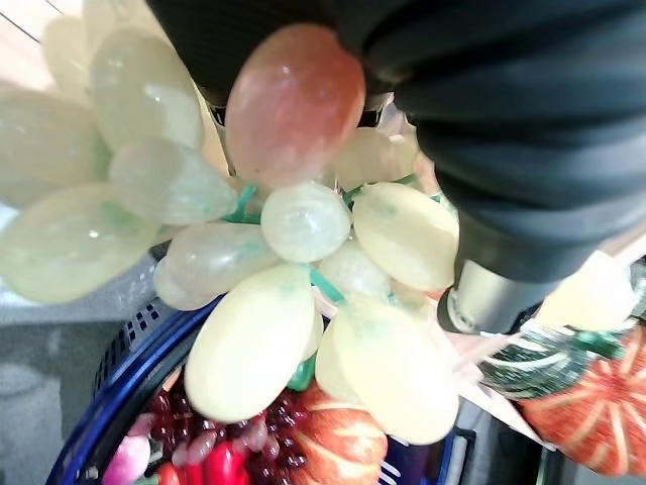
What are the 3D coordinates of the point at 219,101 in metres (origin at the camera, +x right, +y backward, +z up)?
(-0.025, -0.072, 0.036)

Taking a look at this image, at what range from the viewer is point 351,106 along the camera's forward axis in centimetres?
6.5

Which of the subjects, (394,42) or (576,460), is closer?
(394,42)

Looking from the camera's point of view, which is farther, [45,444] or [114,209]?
[45,444]

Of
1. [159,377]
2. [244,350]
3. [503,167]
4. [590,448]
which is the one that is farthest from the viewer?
[590,448]

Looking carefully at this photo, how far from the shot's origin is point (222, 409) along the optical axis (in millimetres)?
76

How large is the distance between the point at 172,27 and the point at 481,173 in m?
0.06

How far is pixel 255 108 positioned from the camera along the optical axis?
0.225 feet

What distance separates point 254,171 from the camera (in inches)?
3.10

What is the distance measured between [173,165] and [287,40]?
40mm

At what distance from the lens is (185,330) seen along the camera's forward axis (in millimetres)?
220

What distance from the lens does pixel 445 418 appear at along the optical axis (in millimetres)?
85

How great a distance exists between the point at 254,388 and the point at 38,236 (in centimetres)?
6.7

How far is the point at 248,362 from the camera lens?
2.95 inches

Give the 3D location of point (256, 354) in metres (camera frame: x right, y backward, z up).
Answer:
(-0.017, -0.076, -0.022)

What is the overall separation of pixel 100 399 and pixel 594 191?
25.8 cm

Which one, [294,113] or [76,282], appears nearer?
[294,113]

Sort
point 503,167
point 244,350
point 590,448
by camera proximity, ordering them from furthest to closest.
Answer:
point 590,448 → point 244,350 → point 503,167

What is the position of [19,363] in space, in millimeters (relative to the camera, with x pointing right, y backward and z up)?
(-447, -455, -146)

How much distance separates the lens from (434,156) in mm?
59

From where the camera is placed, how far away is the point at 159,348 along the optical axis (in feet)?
0.70

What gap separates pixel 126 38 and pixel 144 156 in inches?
1.47
